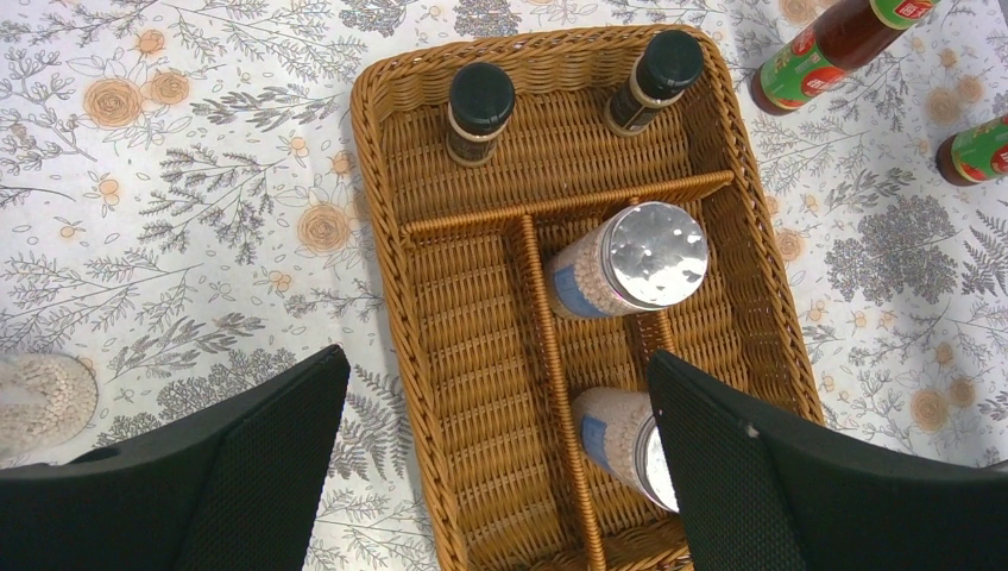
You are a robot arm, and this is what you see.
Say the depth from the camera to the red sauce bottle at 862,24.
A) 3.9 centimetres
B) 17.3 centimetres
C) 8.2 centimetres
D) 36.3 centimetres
D
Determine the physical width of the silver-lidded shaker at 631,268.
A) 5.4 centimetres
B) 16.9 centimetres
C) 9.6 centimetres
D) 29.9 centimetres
A
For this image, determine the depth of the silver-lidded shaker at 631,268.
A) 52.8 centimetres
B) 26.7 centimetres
B
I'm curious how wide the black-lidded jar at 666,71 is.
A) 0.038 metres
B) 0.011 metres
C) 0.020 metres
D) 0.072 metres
A
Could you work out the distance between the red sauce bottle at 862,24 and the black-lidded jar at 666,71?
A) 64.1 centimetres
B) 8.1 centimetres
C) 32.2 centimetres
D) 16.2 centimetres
D
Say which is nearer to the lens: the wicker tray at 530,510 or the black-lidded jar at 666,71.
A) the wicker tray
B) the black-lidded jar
B
